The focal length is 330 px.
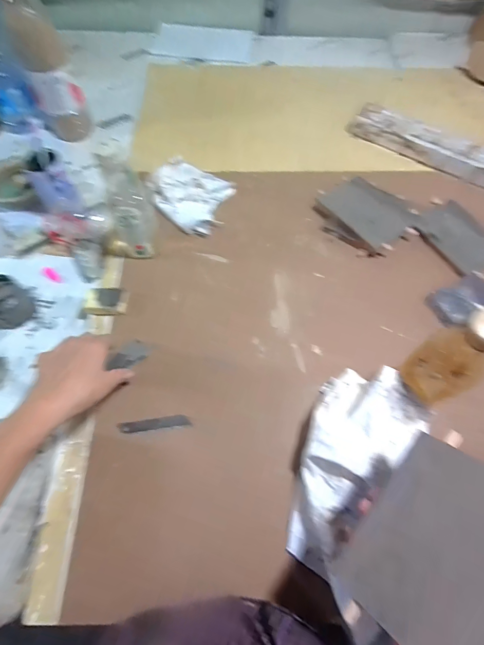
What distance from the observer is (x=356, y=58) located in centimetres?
104.5

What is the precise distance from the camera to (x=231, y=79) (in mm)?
958

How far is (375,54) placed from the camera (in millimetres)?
1036

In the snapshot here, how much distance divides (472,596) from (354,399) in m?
0.23

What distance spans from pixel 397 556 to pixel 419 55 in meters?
1.48

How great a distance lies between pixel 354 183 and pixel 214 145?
457 millimetres

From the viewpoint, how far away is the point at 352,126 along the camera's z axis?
2.575 feet

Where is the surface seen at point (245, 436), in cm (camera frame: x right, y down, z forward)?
(0.6, 19.1, 55.8)

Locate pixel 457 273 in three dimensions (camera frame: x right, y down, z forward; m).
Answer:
(0.373, -0.084, 0.581)

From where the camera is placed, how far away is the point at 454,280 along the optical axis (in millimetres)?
571

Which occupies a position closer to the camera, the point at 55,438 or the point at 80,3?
the point at 55,438

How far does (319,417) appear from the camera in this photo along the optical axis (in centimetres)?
44.0

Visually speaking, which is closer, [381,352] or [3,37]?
[381,352]

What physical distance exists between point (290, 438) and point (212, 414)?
0.448ft

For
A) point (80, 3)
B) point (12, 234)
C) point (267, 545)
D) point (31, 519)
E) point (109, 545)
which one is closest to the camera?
point (31, 519)

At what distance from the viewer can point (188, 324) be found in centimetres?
57.2

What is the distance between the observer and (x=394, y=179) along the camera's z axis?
2.347ft

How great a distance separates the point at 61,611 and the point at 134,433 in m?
0.21

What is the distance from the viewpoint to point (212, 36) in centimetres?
97.4

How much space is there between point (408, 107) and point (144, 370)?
1.07 m

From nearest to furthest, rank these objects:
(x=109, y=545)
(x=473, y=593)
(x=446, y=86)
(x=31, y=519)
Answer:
(x=473, y=593), (x=31, y=519), (x=109, y=545), (x=446, y=86)

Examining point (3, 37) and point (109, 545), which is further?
point (3, 37)

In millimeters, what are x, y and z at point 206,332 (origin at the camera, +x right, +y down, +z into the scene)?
(-60, 17, 572)
